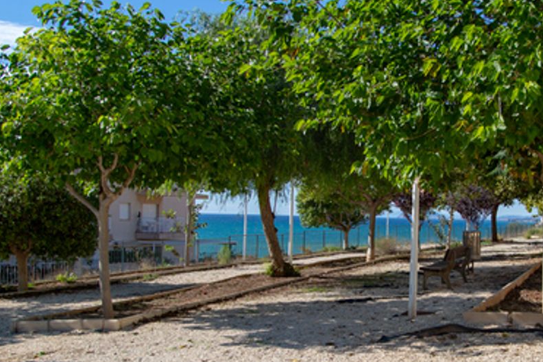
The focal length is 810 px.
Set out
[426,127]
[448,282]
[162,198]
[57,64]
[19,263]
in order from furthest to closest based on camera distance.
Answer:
1. [162,198]
2. [19,263]
3. [448,282]
4. [57,64]
5. [426,127]

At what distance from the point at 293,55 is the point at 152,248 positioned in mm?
31080

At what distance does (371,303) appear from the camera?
1319cm

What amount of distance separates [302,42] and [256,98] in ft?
13.0

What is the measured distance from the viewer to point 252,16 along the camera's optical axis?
36.1 feet

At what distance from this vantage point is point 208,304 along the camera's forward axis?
14.2 m

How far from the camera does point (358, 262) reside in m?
25.1

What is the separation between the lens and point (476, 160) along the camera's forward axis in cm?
1099

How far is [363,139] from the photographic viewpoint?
9454 millimetres

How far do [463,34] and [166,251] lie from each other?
36.5 m

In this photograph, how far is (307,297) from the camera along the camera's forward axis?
48.4ft

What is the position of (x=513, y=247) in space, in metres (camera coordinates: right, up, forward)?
(10.85, -2.95, 35.17)

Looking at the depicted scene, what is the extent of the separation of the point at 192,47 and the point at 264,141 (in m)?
1.85

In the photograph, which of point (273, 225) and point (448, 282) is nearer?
point (448, 282)

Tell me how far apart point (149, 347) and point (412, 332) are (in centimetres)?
323

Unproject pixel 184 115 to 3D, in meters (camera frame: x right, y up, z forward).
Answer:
(-1.18, 0.91, 11.74)

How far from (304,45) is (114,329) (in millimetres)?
5004

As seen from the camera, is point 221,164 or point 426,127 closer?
point 426,127

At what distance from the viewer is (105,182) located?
12.7 m

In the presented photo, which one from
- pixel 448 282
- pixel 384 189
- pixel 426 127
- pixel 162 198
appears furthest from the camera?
pixel 162 198

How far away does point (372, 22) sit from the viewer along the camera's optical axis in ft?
29.9

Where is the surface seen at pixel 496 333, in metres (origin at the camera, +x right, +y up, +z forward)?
(2.64, -1.79, 9.14)
